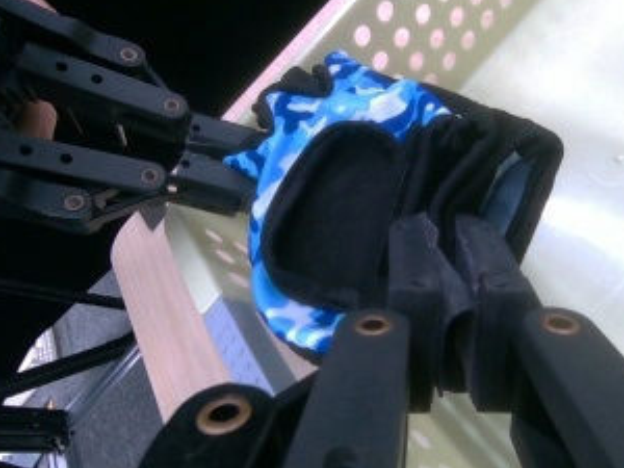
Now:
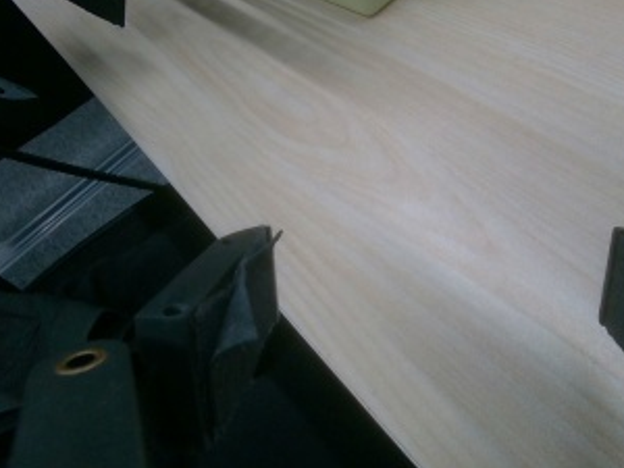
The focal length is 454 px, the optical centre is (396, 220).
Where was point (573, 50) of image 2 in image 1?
out of view
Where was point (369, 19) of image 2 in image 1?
out of view
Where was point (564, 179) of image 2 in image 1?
out of view
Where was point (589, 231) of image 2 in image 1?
out of view
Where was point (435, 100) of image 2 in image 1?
out of view
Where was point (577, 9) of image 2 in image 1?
out of view
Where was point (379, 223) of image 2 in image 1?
out of view
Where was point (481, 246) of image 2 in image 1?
out of view
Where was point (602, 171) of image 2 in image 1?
out of view
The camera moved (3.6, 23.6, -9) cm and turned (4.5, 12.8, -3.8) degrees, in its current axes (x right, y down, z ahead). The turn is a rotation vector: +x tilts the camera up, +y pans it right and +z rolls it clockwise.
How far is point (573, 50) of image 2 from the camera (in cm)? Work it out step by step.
In image 1: out of view, so can't triangulate
Estimated depth ≈ 18.3 cm
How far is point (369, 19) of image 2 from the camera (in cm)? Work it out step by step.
In image 1: out of view, so can't triangulate
Estimated depth ≈ 22.7 cm
